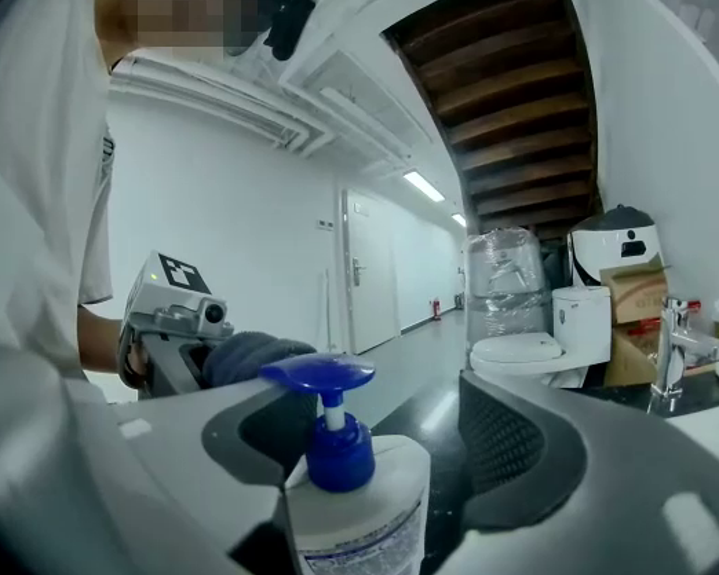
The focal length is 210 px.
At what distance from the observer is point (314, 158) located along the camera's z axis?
81.78 inches

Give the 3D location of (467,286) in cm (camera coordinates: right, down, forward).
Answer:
(71.7, 0.2, 127.0)

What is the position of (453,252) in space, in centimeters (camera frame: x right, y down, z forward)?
(224.0, -82.9, 458.0)

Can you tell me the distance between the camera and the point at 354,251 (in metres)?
2.393

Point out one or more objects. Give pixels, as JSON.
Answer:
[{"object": "white soap dispenser", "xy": [354, 515]}]

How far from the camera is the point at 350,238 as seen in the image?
2.357m

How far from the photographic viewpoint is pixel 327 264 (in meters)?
2.166

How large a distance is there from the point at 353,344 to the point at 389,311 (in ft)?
2.382

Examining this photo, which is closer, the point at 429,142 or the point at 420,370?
the point at 420,370

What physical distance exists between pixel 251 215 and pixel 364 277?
137.6cm

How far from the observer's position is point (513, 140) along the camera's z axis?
116.1 centimetres

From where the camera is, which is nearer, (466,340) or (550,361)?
(550,361)

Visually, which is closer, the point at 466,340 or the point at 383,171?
the point at 466,340

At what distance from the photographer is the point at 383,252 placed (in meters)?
2.758

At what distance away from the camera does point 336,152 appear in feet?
7.492

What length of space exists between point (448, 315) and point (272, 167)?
12.479ft

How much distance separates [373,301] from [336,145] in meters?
1.961

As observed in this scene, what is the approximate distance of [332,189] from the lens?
7.370ft
